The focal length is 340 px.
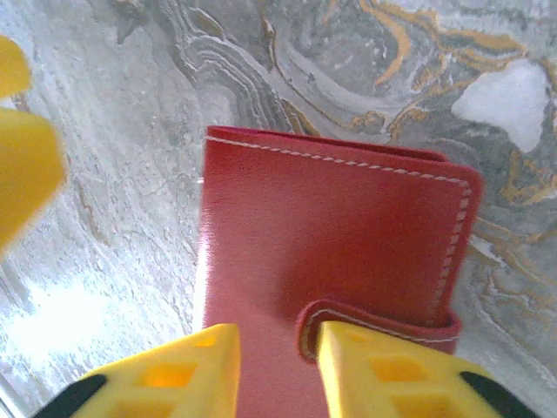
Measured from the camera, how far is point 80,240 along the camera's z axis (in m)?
0.170

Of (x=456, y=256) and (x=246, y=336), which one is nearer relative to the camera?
(x=456, y=256)

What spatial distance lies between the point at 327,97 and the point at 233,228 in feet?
0.158

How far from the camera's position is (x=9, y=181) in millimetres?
62

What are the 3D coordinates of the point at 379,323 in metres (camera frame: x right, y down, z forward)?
(0.024, 0.028, 0.083)

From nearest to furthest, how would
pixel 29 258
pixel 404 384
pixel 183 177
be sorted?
pixel 404 384, pixel 183 177, pixel 29 258

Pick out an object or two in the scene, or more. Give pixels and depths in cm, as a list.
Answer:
- closing strap (382, 323): 8.3 cm
- card holder (349, 218): 8.4 cm

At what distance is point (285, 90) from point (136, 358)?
84mm

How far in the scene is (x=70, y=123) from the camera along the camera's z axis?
15.5 centimetres

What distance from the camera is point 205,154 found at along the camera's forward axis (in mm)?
99

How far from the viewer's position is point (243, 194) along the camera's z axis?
0.095m

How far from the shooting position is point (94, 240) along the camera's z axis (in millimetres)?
165

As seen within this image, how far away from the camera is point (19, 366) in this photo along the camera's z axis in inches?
8.96

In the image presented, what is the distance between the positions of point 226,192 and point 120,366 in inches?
1.96

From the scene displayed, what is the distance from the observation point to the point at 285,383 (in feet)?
0.326

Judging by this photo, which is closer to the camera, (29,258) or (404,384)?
(404,384)

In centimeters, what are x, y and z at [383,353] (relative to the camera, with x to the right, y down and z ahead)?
(2.2, 3.1, 7.2)

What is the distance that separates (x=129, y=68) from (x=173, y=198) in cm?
5.4
